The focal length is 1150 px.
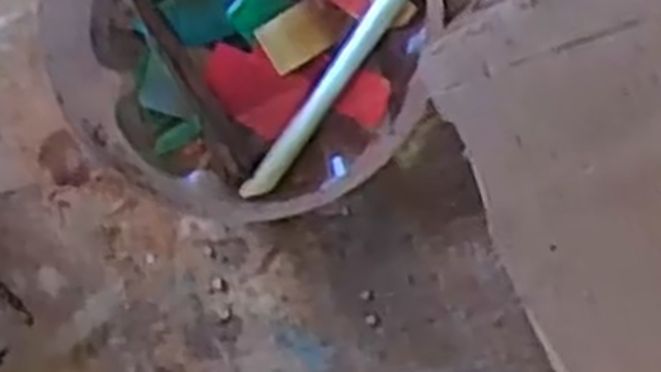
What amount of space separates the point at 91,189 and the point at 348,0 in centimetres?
22.5

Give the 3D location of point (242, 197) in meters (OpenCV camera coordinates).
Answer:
(-0.057, 0.007, 0.753)

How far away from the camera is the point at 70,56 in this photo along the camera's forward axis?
2.424ft

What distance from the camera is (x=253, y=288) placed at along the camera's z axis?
0.800m

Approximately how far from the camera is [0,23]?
81.2cm

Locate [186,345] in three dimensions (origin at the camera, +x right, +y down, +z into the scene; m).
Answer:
(-0.099, 0.109, 0.805)

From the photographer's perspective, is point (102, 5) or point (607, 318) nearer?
point (607, 318)

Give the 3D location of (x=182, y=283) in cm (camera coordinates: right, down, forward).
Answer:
(-10.2, 6.7, 80.1)

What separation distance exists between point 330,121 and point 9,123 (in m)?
0.231

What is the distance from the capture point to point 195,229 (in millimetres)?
794

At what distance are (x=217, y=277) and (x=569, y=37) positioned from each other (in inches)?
19.65

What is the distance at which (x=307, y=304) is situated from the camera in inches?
31.38

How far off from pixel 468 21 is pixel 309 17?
0.430 meters

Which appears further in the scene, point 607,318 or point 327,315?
point 327,315

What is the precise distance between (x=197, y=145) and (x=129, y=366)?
0.549 ft

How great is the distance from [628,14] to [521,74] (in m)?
0.035

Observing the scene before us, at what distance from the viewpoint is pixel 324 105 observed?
75.3cm

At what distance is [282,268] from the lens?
795 mm

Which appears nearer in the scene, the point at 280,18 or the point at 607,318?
the point at 607,318

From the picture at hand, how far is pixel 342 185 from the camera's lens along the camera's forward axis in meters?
0.737

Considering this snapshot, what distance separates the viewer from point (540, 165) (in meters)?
0.334
